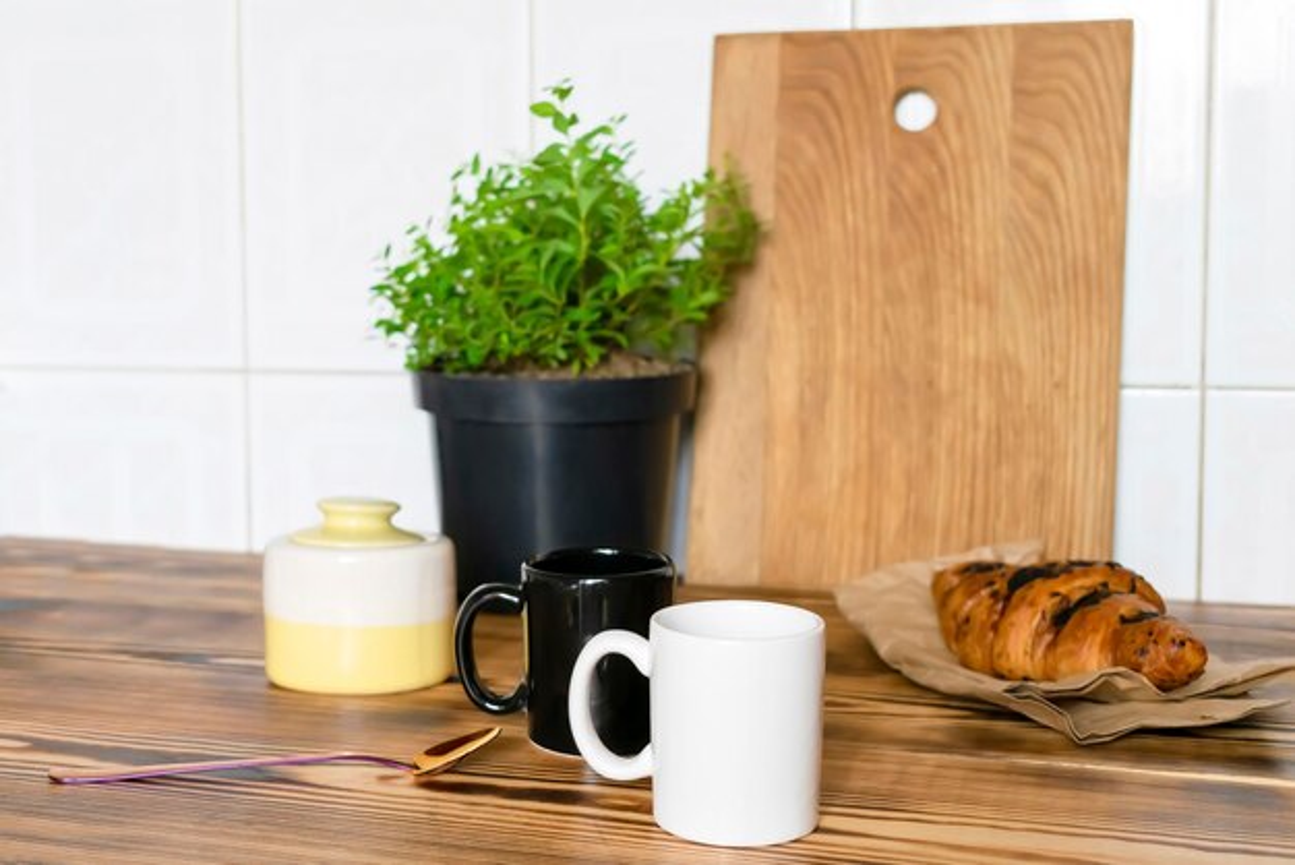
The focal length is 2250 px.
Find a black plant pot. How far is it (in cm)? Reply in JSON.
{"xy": [553, 464], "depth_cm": 140.9}
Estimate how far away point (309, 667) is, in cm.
123.7
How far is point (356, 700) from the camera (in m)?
1.229
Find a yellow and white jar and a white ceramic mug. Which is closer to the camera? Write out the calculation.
Yellow and white jar: at (358, 603), depth ≈ 122.6 cm
White ceramic mug: at (720, 719), depth ≈ 101.4 cm
Depths: 101.4 < 122.6
Closer to the camera: white ceramic mug
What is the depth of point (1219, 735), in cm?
116.0
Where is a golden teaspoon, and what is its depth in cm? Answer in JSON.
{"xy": [414, 768], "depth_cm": 110.7}
